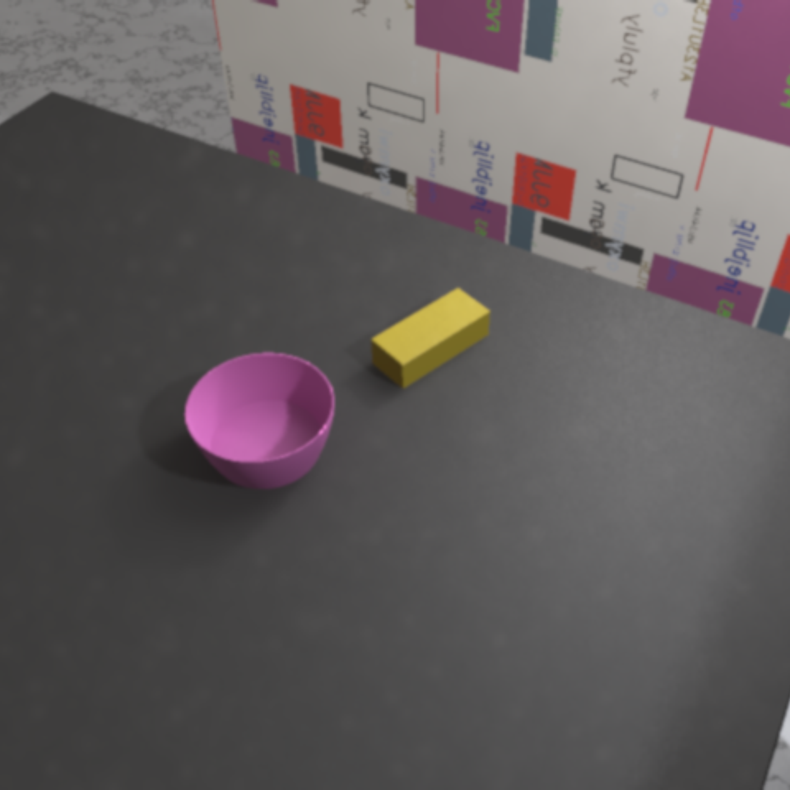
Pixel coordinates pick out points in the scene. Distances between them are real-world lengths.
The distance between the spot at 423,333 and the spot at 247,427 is 17.6 cm.
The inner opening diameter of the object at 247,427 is 11.6 cm.
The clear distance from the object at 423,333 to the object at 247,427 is 7.2 cm.
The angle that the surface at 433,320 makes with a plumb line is 90 degrees.
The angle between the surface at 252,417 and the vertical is 90 degrees.
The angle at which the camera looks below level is 47 degrees.
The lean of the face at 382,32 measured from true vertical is 0 degrees.
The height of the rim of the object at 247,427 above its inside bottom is 4.5 cm.
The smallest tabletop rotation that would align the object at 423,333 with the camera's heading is 51 degrees.
